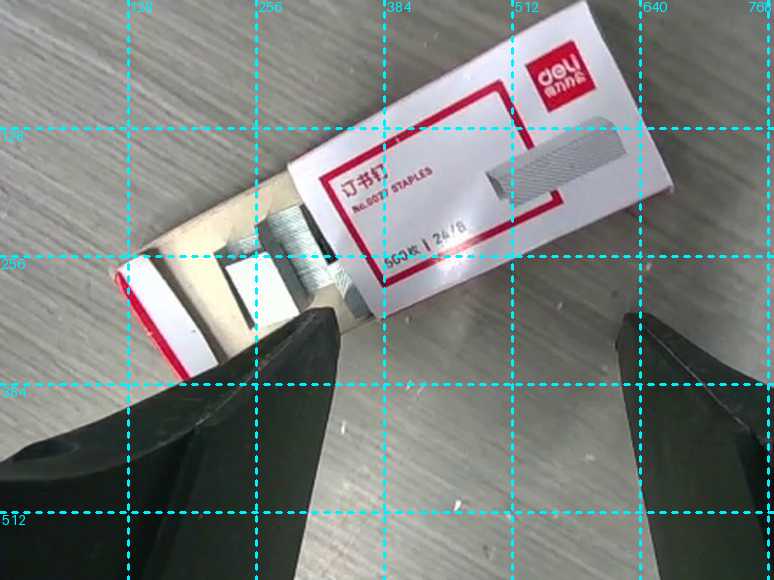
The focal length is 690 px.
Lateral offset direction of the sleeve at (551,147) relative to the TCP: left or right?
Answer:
Right.
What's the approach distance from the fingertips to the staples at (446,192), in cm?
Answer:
About 1.3 centimeters.
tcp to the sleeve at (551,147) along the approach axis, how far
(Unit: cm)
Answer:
About 1.6 centimeters.
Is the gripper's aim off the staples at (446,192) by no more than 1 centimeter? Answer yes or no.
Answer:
No.
